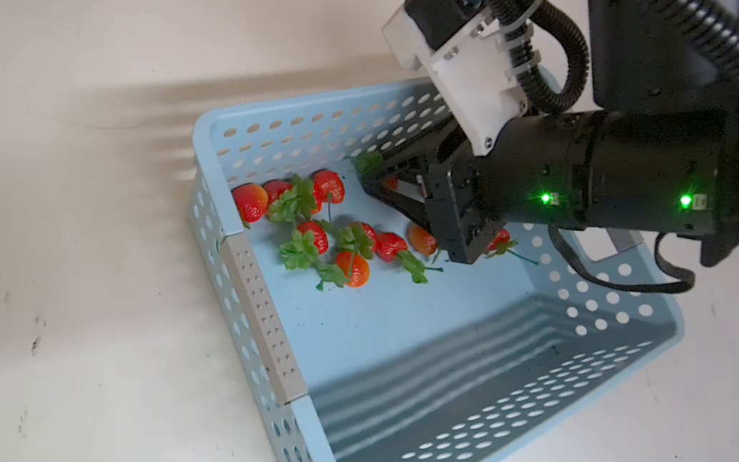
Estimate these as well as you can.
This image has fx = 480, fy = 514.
Q: From where this photo was taken, how far away is the spot at pixel (240, 183), in cm?
A: From the viewpoint of this photo, the spot at pixel (240, 183) is 31.6 cm away.
Q: From where this photo was taken, how far away is the spot at pixel (411, 180), in cm?
A: From the viewpoint of this photo, the spot at pixel (411, 180) is 36.9 cm away.
Q: From where this photo was taken, how far away is the spot at pixel (274, 68), in cm?
A: From the viewpoint of this photo, the spot at pixel (274, 68) is 40.0 cm away.
Q: From where this photo was taken, how far away is the spot at pixel (610, 376), in cm?
A: From the viewpoint of this photo, the spot at pixel (610, 376) is 33.8 cm away.
